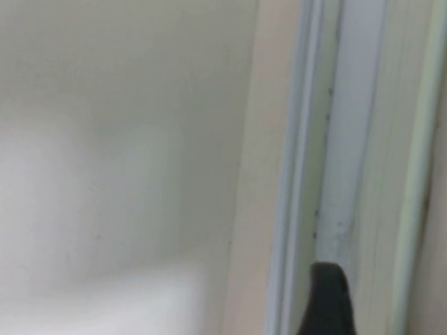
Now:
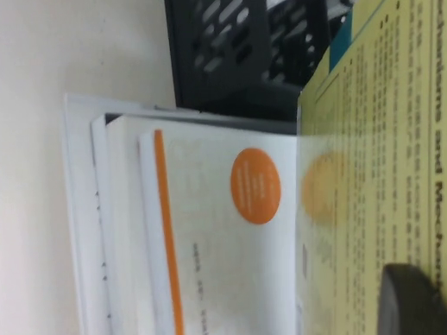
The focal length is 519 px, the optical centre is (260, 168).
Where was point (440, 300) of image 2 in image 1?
on the gripper
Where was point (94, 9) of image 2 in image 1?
out of view
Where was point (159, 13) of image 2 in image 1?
out of view
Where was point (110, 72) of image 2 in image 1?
out of view
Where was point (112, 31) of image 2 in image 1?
out of view
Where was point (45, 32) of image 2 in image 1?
out of view
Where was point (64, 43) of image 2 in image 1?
out of view
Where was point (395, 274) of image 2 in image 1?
on the gripper
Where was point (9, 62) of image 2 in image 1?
out of view
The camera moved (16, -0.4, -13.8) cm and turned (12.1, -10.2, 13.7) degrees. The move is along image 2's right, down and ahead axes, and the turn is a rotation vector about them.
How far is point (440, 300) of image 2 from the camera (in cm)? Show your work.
Same point in image 1: it moves with the camera, so can't triangulate
Estimated depth ≈ 9.9 cm
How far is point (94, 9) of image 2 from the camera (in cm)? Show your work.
Same point in image 1: out of view, so can't triangulate
Estimated depth ≈ 41.8 cm
